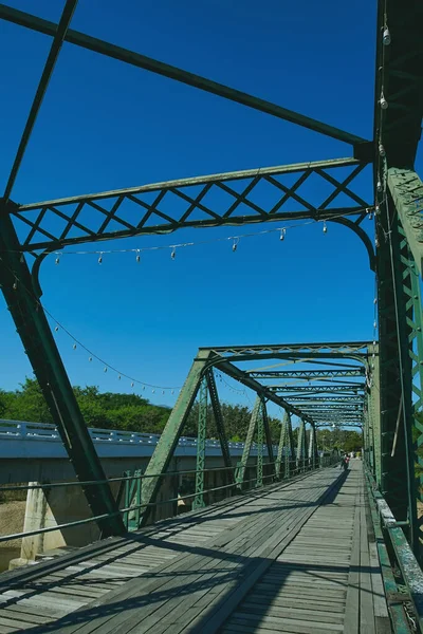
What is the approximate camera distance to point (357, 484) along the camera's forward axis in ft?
80.9

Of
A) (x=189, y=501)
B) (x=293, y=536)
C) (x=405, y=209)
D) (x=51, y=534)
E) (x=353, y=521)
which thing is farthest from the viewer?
(x=189, y=501)

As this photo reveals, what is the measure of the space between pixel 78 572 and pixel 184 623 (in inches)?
86.0

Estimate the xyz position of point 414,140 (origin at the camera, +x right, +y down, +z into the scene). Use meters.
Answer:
(2.03, -1.78, 4.79)

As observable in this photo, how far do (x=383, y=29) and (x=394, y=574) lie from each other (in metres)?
5.80

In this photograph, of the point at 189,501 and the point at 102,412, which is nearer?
the point at 189,501

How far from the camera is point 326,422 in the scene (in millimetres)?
49031

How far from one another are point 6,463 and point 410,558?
51.5 feet

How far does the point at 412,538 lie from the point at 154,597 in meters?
2.66

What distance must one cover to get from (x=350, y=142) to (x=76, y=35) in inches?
129

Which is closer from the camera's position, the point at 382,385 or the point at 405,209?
the point at 405,209

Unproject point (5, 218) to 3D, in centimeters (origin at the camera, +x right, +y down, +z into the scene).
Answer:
(-334, -161, 774)

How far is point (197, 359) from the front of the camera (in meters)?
14.6

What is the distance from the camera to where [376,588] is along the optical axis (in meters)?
5.30

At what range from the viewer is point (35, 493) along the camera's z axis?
75.9 feet

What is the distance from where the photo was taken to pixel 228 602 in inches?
189

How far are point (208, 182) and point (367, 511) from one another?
10.1 m

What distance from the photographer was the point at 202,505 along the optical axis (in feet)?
43.0

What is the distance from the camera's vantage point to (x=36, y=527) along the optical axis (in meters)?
22.2

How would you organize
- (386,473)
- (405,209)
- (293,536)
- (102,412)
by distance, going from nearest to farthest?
(405,209)
(386,473)
(293,536)
(102,412)

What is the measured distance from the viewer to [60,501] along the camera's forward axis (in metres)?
23.1

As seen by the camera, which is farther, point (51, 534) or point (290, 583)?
point (51, 534)

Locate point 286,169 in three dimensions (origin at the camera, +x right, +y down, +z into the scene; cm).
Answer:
(100, -197, 637)
